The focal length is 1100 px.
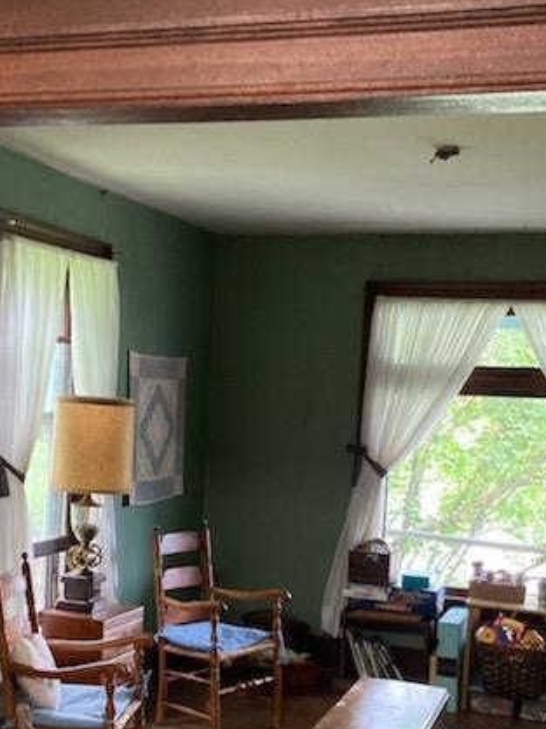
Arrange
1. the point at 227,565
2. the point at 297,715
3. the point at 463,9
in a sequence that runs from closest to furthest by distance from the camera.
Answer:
1. the point at 463,9
2. the point at 297,715
3. the point at 227,565

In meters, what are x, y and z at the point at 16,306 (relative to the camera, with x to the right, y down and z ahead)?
(-1.13, -0.26, 4.87)

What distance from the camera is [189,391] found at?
701cm

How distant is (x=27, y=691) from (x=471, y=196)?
3.20 m

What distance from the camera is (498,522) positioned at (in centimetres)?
681

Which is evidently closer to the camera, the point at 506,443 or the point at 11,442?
the point at 11,442

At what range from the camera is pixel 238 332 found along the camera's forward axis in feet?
24.0

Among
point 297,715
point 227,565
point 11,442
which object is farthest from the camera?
point 227,565

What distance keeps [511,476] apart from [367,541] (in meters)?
0.96

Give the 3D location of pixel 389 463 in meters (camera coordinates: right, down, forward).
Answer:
(0.72, 0.62, 6.89)

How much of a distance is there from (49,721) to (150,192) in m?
2.91

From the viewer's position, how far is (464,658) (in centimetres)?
631

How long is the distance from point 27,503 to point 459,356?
2.93 meters

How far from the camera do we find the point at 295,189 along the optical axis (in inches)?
220

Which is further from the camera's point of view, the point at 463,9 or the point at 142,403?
the point at 142,403

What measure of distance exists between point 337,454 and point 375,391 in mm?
481

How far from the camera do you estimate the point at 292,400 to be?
717 cm

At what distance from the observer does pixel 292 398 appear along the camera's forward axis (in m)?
7.17

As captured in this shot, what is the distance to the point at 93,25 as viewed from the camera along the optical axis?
222cm

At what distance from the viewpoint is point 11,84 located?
2.29m

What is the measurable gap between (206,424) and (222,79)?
17.3ft

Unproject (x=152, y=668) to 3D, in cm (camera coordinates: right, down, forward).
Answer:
(-68, 173, 613)

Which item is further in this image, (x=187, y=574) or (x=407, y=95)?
(x=187, y=574)
